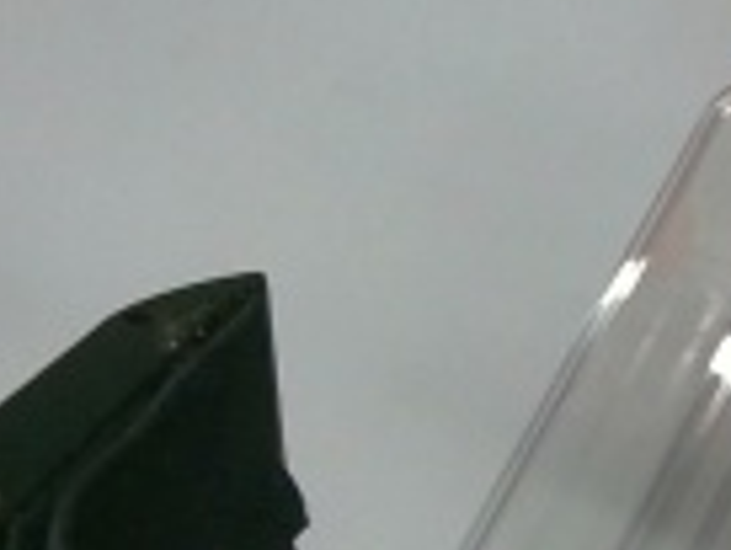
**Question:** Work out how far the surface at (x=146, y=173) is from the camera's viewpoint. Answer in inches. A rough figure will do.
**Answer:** About 14 in.

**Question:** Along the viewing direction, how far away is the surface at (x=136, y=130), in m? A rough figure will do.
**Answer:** Around 0.35 m.

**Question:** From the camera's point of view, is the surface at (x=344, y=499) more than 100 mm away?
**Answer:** yes

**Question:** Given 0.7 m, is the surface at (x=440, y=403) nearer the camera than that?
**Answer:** yes

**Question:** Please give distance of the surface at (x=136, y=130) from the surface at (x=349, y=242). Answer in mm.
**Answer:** My estimate is 80 mm.

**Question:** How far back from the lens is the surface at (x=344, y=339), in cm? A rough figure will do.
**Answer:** 30 cm.

